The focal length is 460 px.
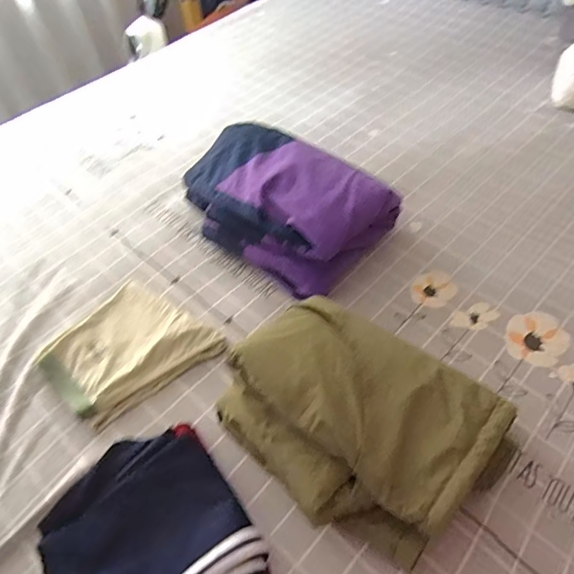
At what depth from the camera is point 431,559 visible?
564mm

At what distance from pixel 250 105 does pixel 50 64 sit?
1238mm

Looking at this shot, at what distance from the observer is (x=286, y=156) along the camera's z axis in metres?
0.869

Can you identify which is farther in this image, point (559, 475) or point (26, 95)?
point (26, 95)

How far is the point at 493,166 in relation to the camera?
1.037m

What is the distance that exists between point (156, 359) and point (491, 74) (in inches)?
46.86

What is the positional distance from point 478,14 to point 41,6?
1.716 meters

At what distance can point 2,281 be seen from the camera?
91.5cm

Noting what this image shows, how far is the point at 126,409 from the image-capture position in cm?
72.0

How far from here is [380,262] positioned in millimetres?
876

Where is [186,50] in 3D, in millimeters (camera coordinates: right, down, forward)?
(-344, -809, 1589)

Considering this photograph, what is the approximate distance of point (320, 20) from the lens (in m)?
1.639

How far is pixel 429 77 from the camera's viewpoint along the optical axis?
1.285 m

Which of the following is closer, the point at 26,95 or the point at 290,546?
the point at 290,546

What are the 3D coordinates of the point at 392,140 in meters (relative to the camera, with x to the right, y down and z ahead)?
(0.255, -0.357, 1.128)

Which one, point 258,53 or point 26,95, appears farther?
point 26,95

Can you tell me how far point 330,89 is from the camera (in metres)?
1.333

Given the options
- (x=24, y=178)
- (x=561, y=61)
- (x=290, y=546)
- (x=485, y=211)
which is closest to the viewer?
(x=290, y=546)

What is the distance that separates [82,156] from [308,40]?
84.1 cm

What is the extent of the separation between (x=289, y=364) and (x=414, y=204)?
0.549 metres

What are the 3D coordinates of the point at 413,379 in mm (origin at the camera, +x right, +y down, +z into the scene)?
(164, 119, 600)

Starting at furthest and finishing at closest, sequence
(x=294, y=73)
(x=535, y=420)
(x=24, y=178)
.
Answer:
(x=294, y=73) → (x=24, y=178) → (x=535, y=420)

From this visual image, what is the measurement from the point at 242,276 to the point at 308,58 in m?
0.892
